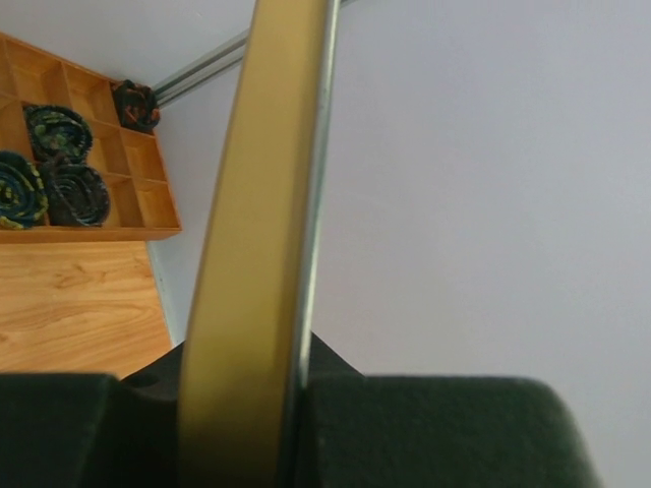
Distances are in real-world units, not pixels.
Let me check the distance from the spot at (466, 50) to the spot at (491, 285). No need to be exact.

I get 12 in.

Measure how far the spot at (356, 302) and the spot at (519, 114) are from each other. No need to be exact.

They're about 13 in apart.

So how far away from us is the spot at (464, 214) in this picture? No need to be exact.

Around 24 in.

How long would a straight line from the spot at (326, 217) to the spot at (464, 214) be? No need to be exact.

Straight line: 8 in.

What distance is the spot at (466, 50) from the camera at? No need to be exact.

Roughly 24 in.

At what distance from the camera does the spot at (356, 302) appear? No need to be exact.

The spot at (356, 302) sits about 26 in away.

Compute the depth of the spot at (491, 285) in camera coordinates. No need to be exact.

It's about 24 in away.

